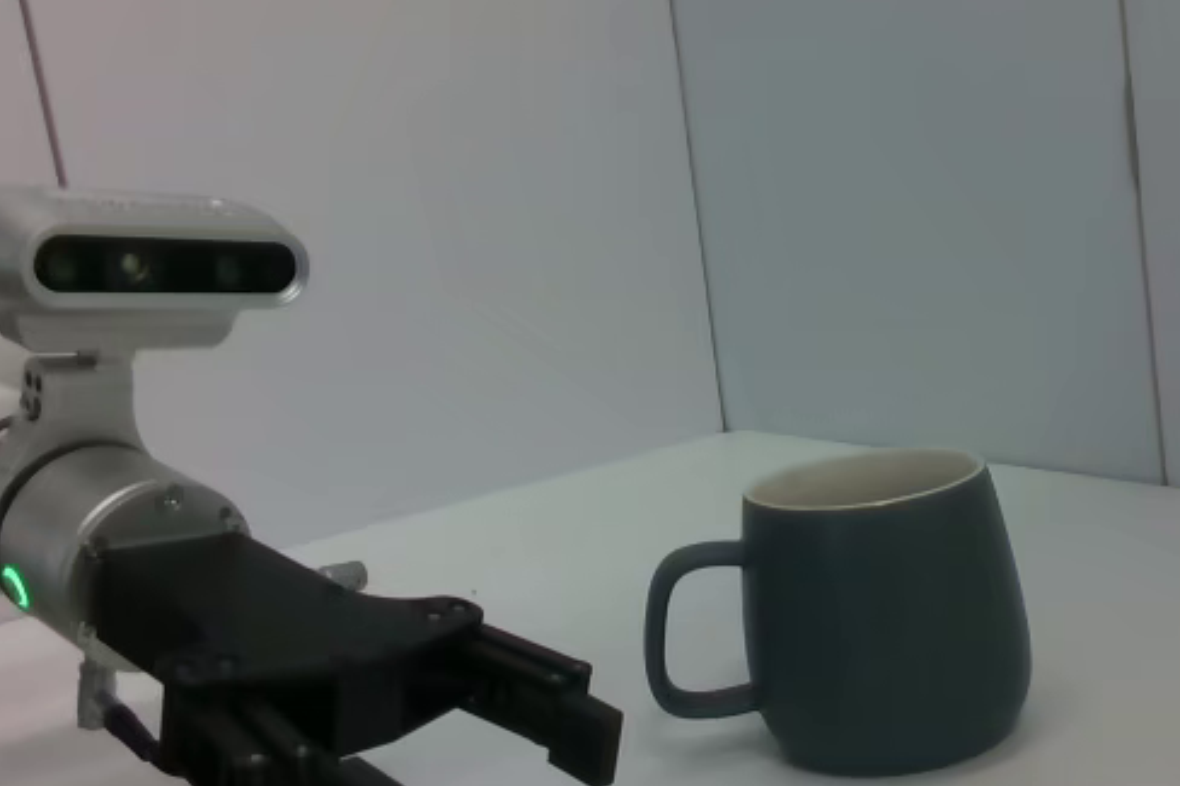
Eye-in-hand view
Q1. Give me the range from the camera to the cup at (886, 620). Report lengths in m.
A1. About 0.46 meters.

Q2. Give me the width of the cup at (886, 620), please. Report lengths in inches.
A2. About 5 inches.

